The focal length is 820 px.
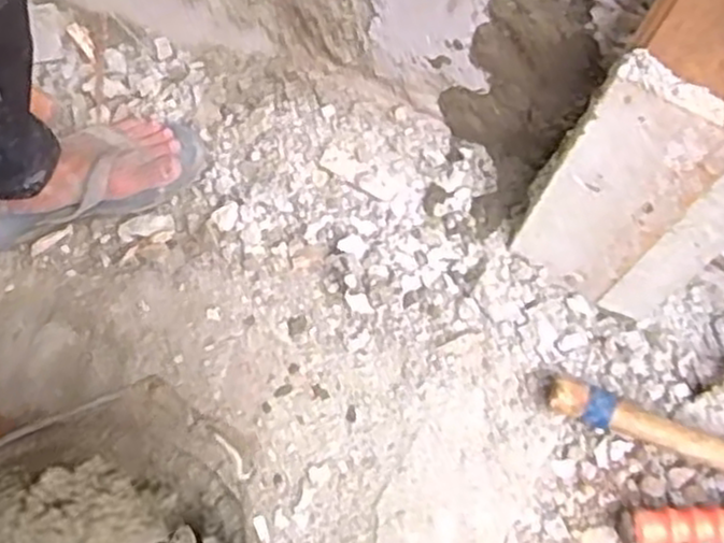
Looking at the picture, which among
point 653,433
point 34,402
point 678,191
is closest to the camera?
point 678,191

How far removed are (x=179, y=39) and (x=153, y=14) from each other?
0.04 metres

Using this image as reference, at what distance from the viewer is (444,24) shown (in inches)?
27.50

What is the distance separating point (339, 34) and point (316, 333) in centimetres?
28.8

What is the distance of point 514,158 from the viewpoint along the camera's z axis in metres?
0.78

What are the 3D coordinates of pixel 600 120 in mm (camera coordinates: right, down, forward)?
(161, -103, 558)

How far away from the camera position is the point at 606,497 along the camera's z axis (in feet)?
2.34

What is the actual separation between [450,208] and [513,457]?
0.769 ft

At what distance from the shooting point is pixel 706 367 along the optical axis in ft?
2.44

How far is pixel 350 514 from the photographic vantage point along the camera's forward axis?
0.70 m

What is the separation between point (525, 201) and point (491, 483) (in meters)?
0.25

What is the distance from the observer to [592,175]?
61.2 cm

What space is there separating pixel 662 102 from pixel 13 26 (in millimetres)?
523

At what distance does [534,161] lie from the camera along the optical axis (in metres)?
0.77

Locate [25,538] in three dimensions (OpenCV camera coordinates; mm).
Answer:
(-175, 138, 427)

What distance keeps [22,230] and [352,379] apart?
38.4 cm

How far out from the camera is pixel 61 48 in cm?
94.4

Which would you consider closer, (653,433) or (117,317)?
(653,433)

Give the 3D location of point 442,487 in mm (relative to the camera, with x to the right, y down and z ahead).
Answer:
(66, 180, 705)

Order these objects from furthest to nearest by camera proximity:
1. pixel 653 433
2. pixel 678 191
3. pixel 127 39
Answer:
pixel 127 39
pixel 653 433
pixel 678 191

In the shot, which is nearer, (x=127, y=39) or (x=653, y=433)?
(x=653, y=433)

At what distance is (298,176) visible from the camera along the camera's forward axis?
820 millimetres

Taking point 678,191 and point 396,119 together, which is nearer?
point 678,191
